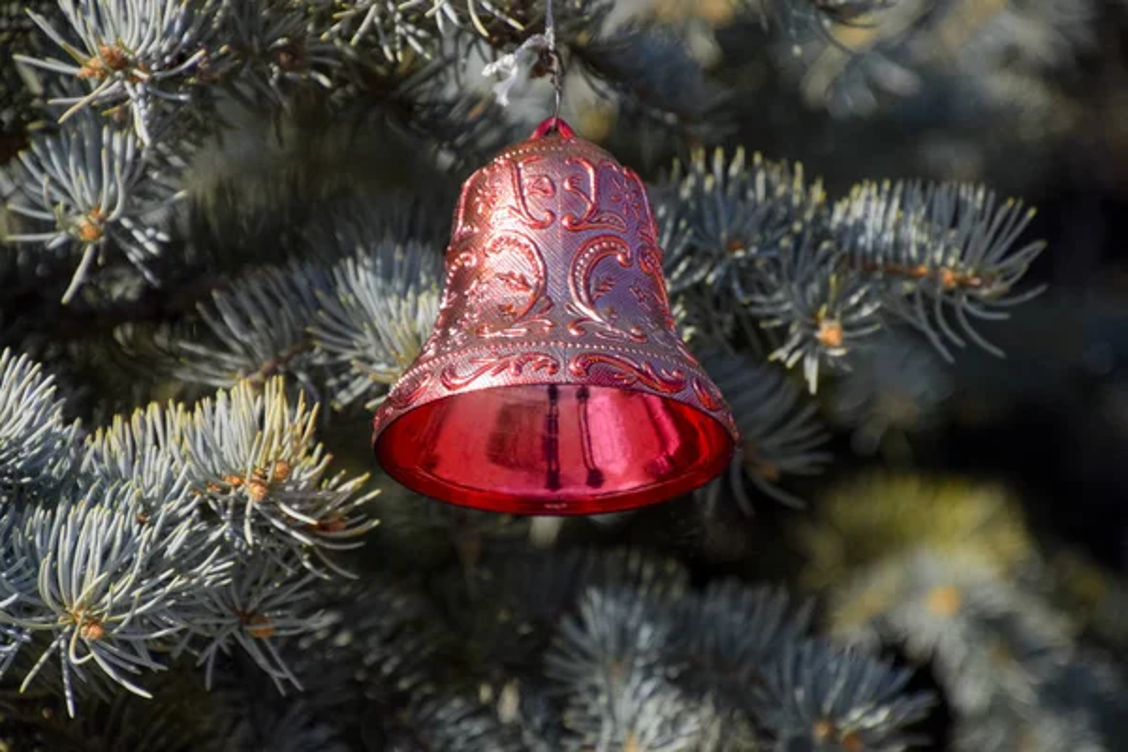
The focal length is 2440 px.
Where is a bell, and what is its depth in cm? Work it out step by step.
Position in the image: (553, 348)
Edge pixels: (553, 119), (553, 514)
Apparent size = 514 - 119 = 395 px
Real size ≈ 7.0 cm
Depth = focal length · real size / apparent size = 2440 · 7.0 / 395 = 43.2 cm
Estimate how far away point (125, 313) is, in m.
0.488
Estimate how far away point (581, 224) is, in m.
0.429
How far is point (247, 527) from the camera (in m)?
0.408
